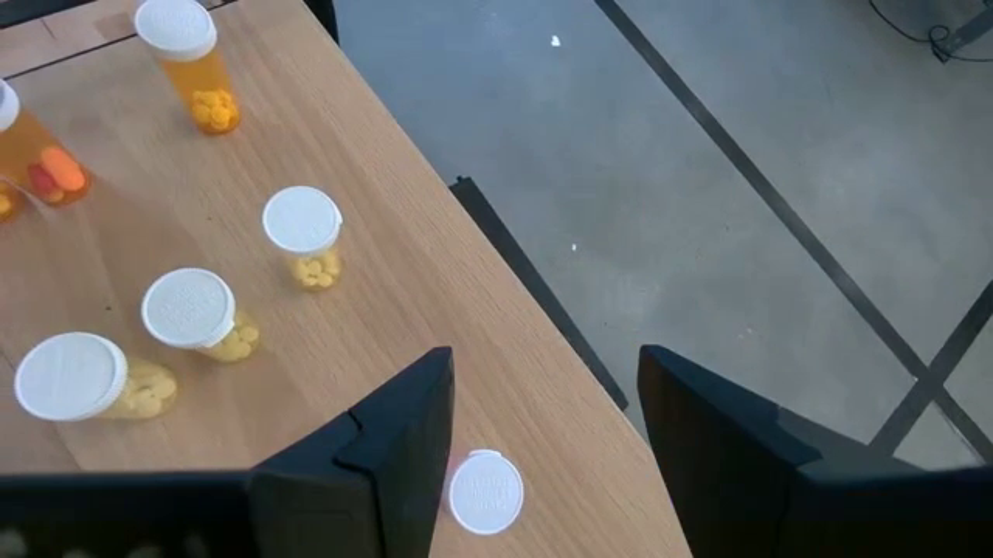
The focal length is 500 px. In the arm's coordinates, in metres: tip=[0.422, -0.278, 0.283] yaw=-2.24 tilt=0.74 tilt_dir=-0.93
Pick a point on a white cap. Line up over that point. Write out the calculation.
White cap: pixel (484, 492)
Where the gripper would land: (461, 417)
Gap right in the picture: about 0.000 m
Gap up in the picture: about -0.029 m
Picture right, in the arm's axes = (cos(yaw), sin(yaw)) = (cos(-2.24), sin(-2.24)) = (-0.620, -0.784)
Picture up, in the arm's axes = (-sin(yaw), cos(yaw)) = (0.784, -0.620)
Move = gap right * picture right + gap up * picture up = 0.000 * (-0.620, -0.784) + (-0.029) * (0.784, -0.620) = (-0.023, 0.018) m
New position = tip + move = (0.422, -0.278) + (-0.023, 0.018) = (0.399, -0.260) m
Length of the move = sqrt((-0.023)^2 + 0.018^2) = 0.029 m
Lined up already (within 0.02 m)? 0.029 >= 0.02, so no
